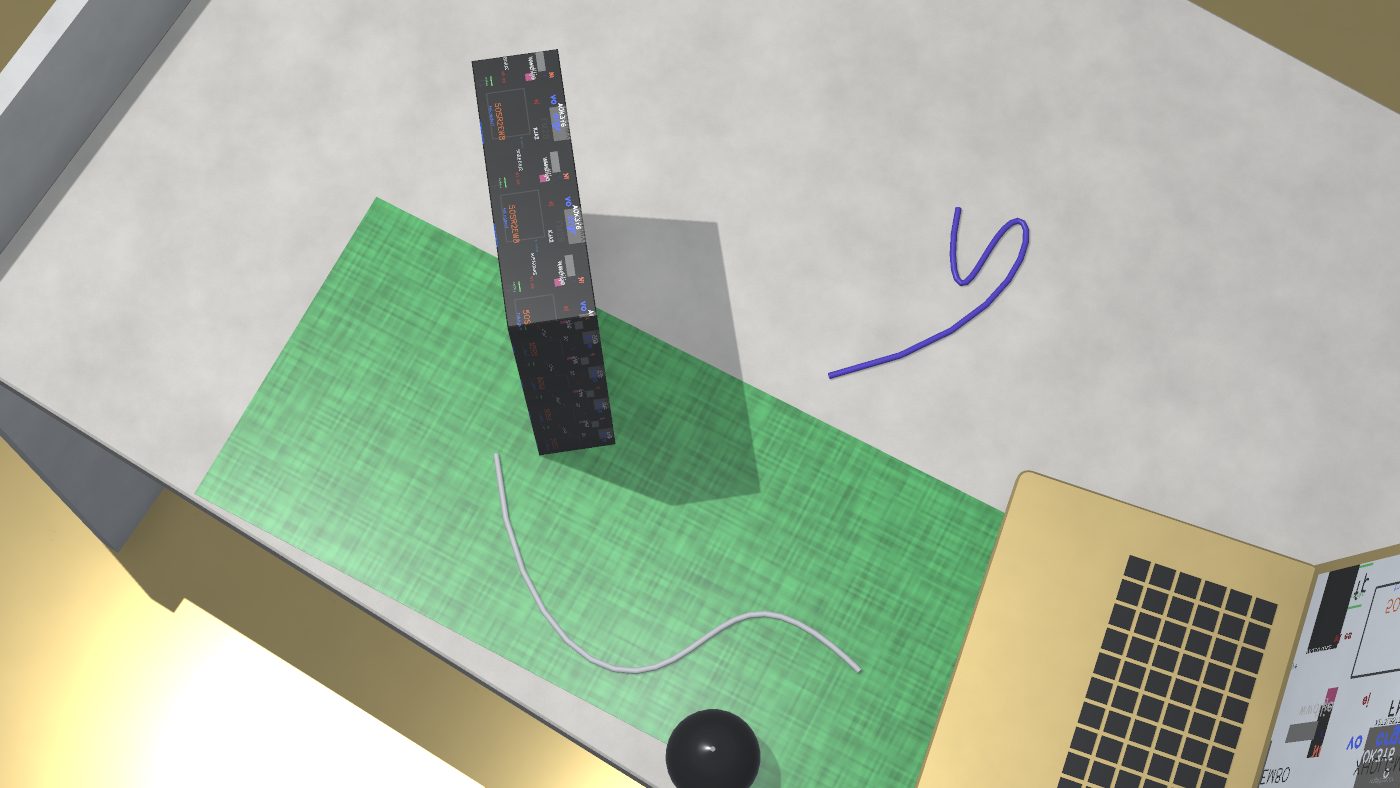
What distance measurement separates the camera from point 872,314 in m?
1.898

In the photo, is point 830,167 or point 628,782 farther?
point 628,782

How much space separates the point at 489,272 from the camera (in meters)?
1.910

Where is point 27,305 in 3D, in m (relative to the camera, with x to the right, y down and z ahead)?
(-0.509, -0.067, 1.906)

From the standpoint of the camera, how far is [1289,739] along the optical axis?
1751 mm

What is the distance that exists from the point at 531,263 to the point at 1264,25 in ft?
4.284

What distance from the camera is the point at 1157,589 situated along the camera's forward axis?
1.819m

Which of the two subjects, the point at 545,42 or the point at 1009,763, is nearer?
the point at 1009,763

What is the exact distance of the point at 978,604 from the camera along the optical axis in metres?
1.817

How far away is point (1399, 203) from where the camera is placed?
1.921m

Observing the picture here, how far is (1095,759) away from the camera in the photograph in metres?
1.782

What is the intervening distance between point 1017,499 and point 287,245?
1.916 ft

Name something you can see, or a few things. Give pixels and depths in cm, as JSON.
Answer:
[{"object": "ball", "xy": [713, 751], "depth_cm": 173.0}]

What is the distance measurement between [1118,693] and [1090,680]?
2.2 centimetres

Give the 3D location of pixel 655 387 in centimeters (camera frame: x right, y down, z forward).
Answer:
(-3.3, -0.5, 188.1)

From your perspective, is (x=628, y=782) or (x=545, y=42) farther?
(x=628, y=782)

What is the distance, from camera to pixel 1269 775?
5.763 ft

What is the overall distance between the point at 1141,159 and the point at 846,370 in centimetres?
28.7
